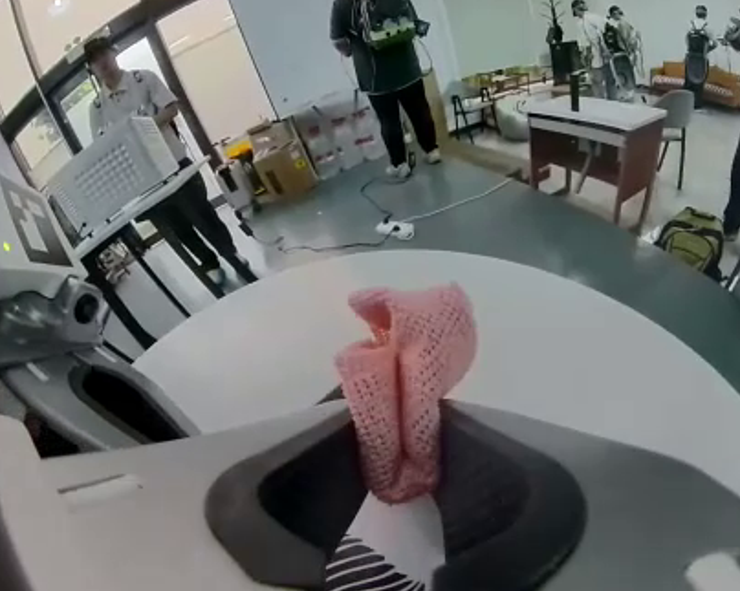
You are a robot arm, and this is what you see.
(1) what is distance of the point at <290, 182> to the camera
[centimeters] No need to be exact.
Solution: 263 cm
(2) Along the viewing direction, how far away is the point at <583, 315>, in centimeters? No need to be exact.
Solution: 13 cm
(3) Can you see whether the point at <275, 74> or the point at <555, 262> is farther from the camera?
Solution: the point at <275, 74>
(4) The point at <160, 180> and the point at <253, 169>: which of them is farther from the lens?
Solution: the point at <253, 169>
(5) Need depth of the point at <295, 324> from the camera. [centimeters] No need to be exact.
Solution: 21 cm
